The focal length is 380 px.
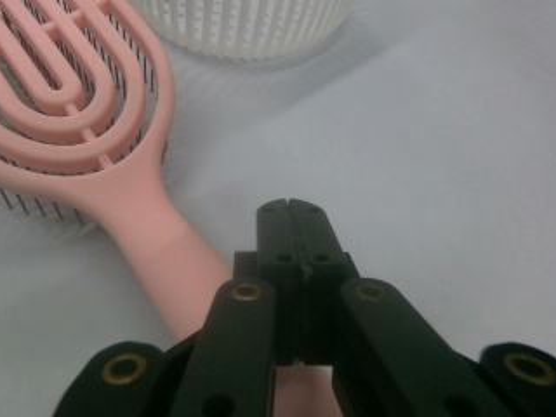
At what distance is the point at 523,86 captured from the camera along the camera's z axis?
0.231m

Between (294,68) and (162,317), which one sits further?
(294,68)

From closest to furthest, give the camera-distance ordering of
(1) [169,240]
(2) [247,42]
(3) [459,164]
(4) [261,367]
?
(4) [261,367], (1) [169,240], (2) [247,42], (3) [459,164]

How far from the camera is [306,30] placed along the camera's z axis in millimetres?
176

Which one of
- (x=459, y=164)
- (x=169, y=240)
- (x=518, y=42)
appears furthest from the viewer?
(x=518, y=42)

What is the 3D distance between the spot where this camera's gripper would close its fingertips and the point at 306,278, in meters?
0.038

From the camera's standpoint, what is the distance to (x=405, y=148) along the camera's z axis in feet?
0.598

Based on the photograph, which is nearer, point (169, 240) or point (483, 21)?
point (169, 240)

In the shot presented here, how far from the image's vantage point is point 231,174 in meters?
0.151

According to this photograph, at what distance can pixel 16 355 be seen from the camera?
10.3cm

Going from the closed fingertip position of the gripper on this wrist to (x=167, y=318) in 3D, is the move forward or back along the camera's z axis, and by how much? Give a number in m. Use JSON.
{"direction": "back", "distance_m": 0.027}

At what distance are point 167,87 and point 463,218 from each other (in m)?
0.135

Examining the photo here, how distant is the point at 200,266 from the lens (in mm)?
102

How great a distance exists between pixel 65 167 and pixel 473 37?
9.77 inches

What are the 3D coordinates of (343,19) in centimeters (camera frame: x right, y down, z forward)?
(3.3, -9.8, 19.7)

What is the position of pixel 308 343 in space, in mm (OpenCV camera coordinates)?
(6, 27, 77)

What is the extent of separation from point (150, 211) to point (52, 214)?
0.142 ft

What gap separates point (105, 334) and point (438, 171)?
6.12 inches

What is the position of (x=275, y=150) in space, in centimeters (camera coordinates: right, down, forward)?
(-0.1, -2.5, 16.2)

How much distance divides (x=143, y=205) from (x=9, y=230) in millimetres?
51

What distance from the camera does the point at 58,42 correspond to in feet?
0.387

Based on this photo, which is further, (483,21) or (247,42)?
(483,21)

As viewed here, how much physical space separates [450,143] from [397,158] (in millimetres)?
35

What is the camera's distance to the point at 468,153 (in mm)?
191

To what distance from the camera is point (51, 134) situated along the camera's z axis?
10.7 centimetres

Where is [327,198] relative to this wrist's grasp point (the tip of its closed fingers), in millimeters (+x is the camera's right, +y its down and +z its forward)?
(19, -11, 44)

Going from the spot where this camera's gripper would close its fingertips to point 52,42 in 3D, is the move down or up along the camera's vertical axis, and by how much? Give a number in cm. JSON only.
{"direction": "up", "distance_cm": 5.8}
